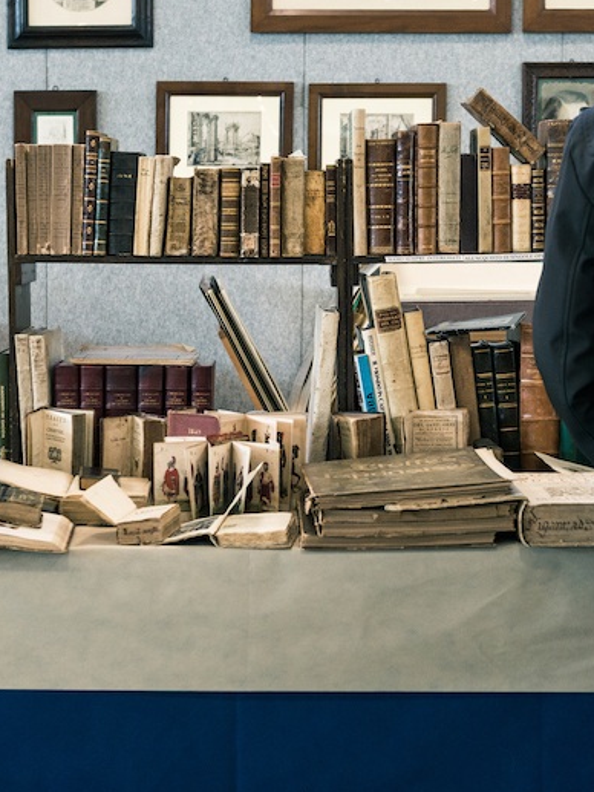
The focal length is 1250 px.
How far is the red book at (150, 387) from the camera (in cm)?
252.1
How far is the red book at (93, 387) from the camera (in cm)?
244.7
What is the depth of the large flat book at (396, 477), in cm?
208.4
